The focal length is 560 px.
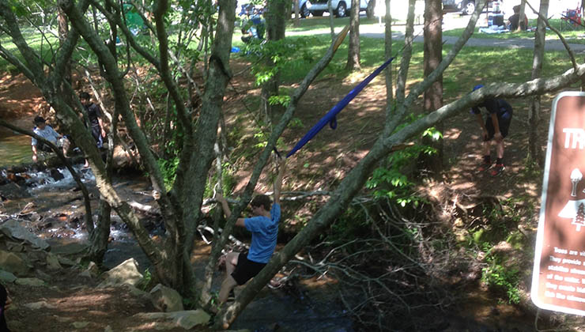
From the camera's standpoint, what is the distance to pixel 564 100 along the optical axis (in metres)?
2.62

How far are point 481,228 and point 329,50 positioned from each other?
432 cm

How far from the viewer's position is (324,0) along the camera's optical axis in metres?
27.7

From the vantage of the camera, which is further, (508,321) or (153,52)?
(153,52)

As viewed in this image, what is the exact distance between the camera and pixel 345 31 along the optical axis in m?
4.11

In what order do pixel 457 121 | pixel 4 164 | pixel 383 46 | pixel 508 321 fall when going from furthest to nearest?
pixel 383 46 > pixel 4 164 > pixel 457 121 > pixel 508 321

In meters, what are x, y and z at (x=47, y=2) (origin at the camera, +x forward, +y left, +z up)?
(7.33, 3.22, 2.15)

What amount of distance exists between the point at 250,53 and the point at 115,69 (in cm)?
517

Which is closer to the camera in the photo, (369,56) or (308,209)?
(308,209)

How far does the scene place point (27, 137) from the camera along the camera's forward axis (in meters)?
16.4

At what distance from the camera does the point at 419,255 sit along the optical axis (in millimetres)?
7363

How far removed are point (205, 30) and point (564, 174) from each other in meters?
7.22

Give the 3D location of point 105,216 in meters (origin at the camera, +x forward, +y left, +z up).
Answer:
(6.73, 2.26, -0.61)

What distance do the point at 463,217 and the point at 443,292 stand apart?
130 centimetres

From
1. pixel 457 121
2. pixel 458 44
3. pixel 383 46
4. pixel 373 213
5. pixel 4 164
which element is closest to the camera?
pixel 458 44

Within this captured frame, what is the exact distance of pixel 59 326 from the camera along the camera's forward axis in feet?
14.6

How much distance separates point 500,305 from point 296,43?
483cm

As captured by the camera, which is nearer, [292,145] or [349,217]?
[349,217]

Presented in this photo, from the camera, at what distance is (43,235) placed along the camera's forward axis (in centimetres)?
991

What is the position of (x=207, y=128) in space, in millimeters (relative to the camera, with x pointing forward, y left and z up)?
(4539, 692, 306)

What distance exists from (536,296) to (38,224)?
956 centimetres

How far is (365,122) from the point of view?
34.7 ft

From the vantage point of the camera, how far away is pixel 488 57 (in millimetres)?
12906
